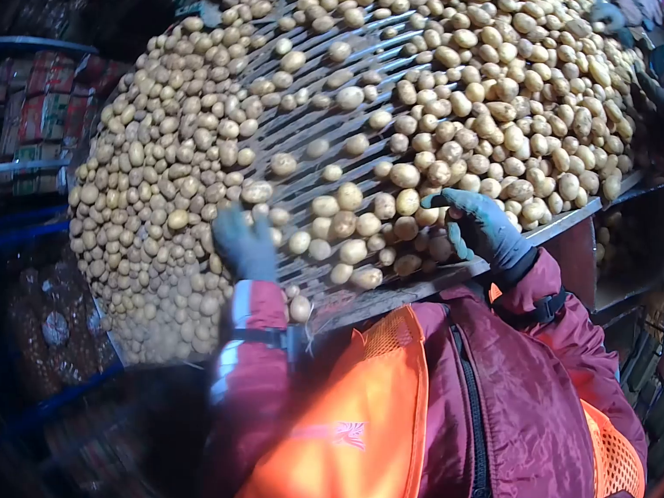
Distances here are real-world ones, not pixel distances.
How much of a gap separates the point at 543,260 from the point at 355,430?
0.306m

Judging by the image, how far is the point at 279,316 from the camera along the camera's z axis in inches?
17.51

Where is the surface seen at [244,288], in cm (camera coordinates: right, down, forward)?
(-14.8, 6.7, 43.0)

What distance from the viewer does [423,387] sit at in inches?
7.28

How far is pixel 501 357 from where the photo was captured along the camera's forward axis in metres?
0.191

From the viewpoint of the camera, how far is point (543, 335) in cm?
25.7

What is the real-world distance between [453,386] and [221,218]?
19.90 inches

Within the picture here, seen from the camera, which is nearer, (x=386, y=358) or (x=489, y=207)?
(x=386, y=358)

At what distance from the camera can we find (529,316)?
29.5cm

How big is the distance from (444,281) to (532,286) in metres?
0.200

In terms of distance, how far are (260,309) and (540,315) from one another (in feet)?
1.380

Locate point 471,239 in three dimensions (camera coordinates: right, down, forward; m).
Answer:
(0.199, -0.012, 0.347)

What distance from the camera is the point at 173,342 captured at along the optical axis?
0.630 metres

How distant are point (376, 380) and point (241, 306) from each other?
0.882ft

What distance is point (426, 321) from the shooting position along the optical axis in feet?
1.212

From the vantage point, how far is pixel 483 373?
178 millimetres

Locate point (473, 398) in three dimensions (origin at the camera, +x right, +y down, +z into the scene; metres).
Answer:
(0.105, 0.112, 0.156)

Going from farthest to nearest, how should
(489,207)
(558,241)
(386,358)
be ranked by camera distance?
(558,241) → (489,207) → (386,358)

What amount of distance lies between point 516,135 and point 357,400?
49.6 centimetres

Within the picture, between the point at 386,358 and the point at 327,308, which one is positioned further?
the point at 327,308

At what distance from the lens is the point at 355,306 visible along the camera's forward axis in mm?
519

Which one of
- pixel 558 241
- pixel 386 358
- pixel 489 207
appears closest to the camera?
pixel 386 358
